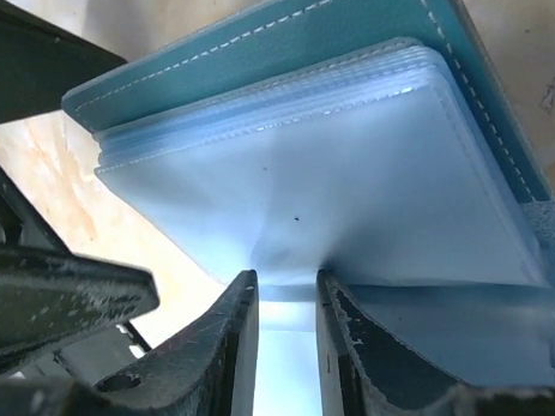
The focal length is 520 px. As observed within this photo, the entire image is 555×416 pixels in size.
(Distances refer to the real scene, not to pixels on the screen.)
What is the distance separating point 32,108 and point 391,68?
146 millimetres

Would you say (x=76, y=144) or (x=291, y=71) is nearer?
(x=291, y=71)

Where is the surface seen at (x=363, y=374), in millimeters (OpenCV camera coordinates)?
(13, 25, 77)

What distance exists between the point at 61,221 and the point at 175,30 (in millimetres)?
127

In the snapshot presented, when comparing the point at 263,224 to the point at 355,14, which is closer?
the point at 355,14

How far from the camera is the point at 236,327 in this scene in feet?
0.34

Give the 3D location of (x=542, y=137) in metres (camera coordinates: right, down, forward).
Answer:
(0.056, -0.015, 0.107)

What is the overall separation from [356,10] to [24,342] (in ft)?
0.34

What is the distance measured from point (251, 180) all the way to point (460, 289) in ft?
0.18

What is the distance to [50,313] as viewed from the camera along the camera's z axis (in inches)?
4.60

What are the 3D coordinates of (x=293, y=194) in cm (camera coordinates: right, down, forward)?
(0.3, -0.3, 10.9)

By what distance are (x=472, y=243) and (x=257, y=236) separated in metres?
0.05

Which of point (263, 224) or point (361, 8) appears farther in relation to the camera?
point (263, 224)

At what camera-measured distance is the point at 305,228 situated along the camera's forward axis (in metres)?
0.12

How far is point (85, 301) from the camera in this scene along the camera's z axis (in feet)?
0.39

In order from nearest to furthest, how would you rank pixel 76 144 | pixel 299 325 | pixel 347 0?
pixel 347 0 < pixel 299 325 < pixel 76 144

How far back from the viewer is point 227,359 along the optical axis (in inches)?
3.56

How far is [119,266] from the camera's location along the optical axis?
0.398 feet

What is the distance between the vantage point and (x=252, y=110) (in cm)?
9.8

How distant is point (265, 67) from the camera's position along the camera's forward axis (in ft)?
0.31

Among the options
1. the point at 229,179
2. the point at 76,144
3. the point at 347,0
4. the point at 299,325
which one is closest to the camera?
the point at 347,0

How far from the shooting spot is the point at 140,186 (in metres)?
0.13

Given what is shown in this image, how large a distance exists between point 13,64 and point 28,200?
0.12 m
